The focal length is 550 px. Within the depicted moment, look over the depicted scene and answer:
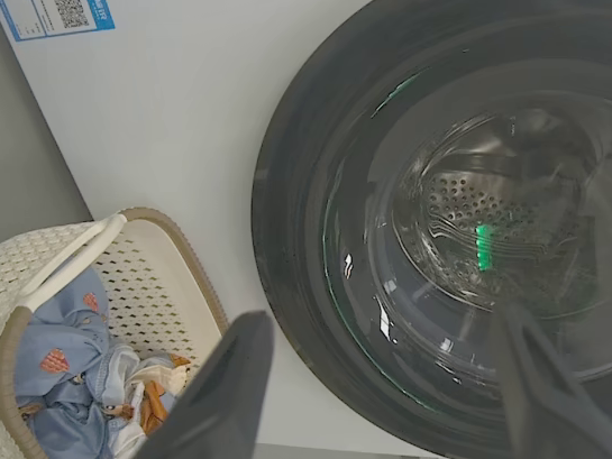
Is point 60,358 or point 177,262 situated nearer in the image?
point 60,358

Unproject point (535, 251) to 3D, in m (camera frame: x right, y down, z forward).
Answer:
(0.215, 0.022, 0.504)

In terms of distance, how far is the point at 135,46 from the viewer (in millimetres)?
475

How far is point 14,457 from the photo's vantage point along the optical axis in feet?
1.37

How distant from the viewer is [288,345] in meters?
0.61

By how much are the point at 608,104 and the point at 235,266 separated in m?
0.37

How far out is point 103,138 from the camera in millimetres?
538

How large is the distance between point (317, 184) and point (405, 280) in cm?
15.6

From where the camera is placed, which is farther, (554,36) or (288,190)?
(288,190)

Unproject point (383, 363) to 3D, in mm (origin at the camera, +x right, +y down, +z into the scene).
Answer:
(75, 129, 539)

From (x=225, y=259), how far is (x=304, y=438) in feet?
0.85

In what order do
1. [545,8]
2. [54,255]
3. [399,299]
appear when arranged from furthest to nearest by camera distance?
[399,299], [54,255], [545,8]

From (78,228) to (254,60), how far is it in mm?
192

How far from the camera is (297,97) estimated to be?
0.42 metres

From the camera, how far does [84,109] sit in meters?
0.53

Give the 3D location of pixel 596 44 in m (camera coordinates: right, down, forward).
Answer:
(0.189, -0.122, 0.339)

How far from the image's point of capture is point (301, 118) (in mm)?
427

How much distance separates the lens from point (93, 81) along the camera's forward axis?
0.51 metres

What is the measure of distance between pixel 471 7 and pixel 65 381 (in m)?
0.41

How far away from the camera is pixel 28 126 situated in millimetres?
561

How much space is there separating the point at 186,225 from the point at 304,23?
23.9 cm

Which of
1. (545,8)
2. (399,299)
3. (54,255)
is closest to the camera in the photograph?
(545,8)

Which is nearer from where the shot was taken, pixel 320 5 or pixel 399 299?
pixel 320 5
